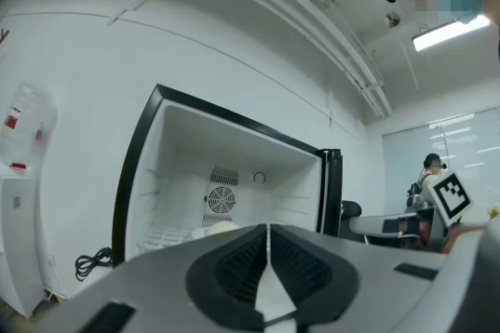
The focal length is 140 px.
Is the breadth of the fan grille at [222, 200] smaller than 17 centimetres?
yes
